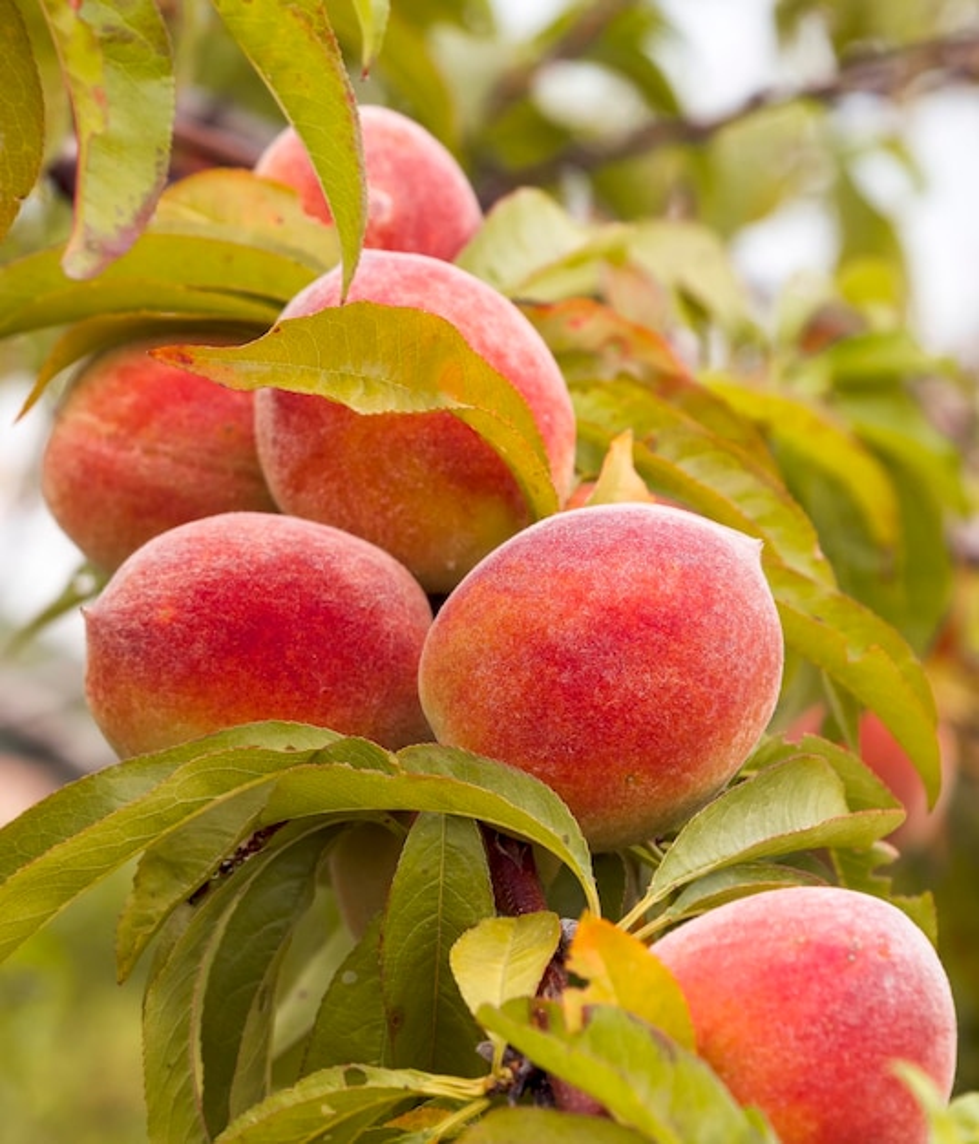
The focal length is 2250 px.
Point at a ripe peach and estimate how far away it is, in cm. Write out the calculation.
Pixel: (612, 664)
Endpoints: (419, 671), (780, 653)
Apparent size = √((780 − 419)² + (671 − 653)²) = 361 px
True size ≈ 7.1 cm
Distance = focal length × true size ÷ apparent size = 2250 × 7.1 ÷ 361 = 44.3 cm
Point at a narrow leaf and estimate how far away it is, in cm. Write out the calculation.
Pixel: (386, 375)
Endpoints: (163, 349), (536, 426)
Apparent size = √((536 − 163)² + (426 − 349)²) = 381 px
True size ≈ 7.8 cm
Distance = focal length × true size ÷ apparent size = 2250 × 7.8 ÷ 381 = 46.1 cm
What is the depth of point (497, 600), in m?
0.450
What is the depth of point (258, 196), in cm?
56.1
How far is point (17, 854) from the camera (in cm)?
44.1
